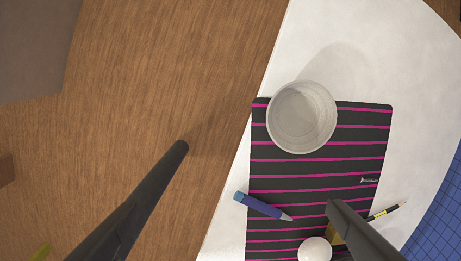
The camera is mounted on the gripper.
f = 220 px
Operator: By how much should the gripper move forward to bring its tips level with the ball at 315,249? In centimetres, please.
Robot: 18.1 cm.
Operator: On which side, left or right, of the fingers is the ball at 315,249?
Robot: Right.
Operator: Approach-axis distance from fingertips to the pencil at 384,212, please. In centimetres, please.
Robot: 21.7 cm.
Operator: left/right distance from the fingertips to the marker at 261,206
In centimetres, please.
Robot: 5.0 cm to the right.
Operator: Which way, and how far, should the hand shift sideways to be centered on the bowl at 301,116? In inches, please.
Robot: 4.1 in to the right.
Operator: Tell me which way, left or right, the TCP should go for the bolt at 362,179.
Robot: Right.
